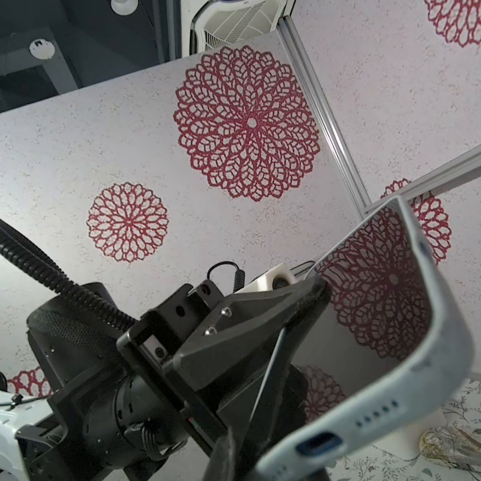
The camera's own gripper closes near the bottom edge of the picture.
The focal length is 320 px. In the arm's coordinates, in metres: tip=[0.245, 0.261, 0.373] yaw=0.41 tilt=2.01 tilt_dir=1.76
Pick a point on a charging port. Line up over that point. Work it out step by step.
Charging port: at (317, 442)
Spot straight below the gripper: below the image
Offset right in the image ≈ 0.017 m
Offset up in the image ≈ -0.017 m (measured parallel to the ground, though from here the point appears above the landing spot)
Image right, in the arm's axes = (cos(yaw), sin(yaw)) = (cos(0.41), sin(0.41)) = (0.917, 0.399)
Image up, in the arm's axes = (-sin(yaw), cos(yaw)) = (-0.399, 0.917)
Move = offset right × image right + offset up × image up = 0.017 × (0.917, 0.399) + (-0.017) × (-0.399, 0.917) = (0.022, -0.009) m
Target = tip + move = (0.245, 0.261) + (0.022, -0.009) = (0.267, 0.252) m
Distance to move = √(0.022² + (-0.009)²) = 0.024 m
Lined up before moving (within 0.02 m)? 0.024 ≥ 0.02, so no
